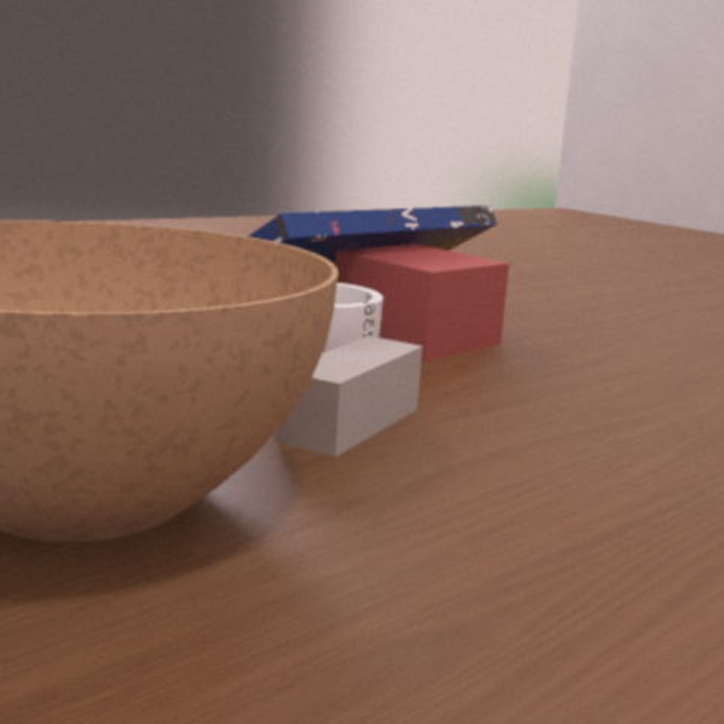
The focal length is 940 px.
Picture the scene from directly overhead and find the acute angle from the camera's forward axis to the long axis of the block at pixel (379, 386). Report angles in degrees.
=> about 28 deg
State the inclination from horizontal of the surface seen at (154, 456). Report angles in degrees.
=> about 62 deg
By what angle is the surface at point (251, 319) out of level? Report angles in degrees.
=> about 87 deg
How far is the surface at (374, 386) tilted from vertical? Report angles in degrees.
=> about 0 deg
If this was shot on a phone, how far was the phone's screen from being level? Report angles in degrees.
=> about 75 deg
